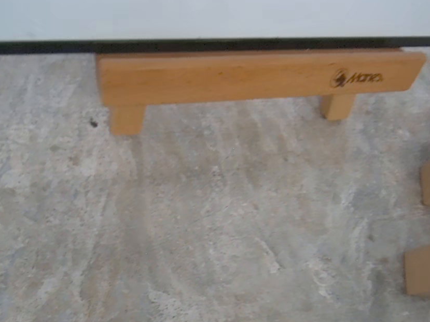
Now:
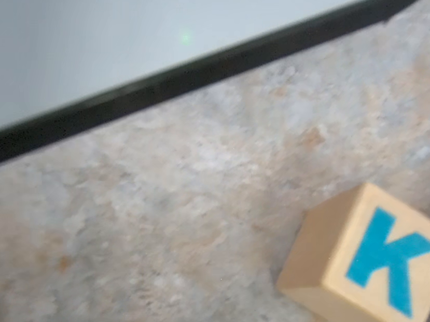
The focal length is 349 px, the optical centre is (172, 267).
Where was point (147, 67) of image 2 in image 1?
out of view
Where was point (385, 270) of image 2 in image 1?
out of view
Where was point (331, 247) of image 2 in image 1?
out of view
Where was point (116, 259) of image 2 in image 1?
[384, 118]
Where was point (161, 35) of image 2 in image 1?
out of view
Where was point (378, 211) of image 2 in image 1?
out of view
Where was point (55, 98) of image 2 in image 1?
out of view
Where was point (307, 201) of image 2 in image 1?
out of view
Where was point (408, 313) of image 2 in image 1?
out of view
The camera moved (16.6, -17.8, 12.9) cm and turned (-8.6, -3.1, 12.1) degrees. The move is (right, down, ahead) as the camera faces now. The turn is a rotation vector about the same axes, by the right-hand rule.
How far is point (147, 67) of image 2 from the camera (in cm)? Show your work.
Same point in image 1: out of view, so can't triangulate
Depth by eye ~ 5.8 cm
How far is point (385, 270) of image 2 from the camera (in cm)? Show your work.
Same point in image 1: out of view, so can't triangulate
Depth by eye ~ 8.9 cm
